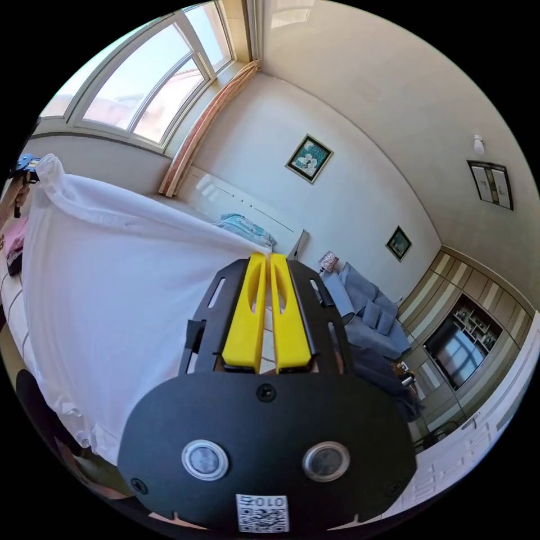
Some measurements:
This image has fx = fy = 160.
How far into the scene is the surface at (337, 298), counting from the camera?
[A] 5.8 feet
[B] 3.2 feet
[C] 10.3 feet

A

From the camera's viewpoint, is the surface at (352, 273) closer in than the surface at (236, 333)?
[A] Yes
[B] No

B

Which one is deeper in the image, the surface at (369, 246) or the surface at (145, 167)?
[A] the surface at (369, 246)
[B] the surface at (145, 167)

A

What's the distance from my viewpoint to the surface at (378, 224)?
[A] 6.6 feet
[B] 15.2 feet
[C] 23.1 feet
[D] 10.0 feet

A

